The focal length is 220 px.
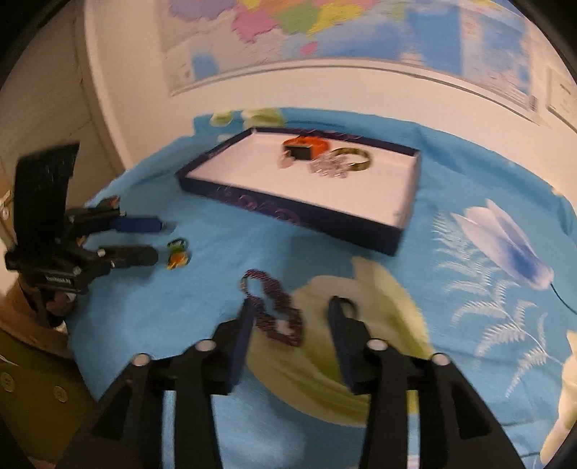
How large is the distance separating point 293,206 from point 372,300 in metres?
0.104

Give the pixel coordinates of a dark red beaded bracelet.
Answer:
(274, 307)

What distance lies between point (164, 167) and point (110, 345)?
35.4 cm

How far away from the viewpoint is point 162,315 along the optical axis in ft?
0.524

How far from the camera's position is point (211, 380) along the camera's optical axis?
0.063 m

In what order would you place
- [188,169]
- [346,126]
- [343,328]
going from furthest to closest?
[346,126]
[188,169]
[343,328]

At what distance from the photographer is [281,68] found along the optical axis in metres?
0.340

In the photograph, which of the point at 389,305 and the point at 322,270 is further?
the point at 322,270

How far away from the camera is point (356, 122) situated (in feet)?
1.104

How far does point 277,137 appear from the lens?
0.355 metres

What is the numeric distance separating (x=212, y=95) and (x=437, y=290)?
0.640 metres

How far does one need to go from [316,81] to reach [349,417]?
0.482m

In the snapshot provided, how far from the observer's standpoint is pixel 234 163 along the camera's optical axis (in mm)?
324

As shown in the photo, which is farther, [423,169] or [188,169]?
[188,169]

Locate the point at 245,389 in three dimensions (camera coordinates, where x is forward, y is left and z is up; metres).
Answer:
(0.117, 0.028, -0.088)

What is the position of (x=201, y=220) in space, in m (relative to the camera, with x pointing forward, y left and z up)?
(0.238, 0.101, 0.034)

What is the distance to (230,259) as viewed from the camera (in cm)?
19.3

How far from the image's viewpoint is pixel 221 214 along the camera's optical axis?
9.46 inches
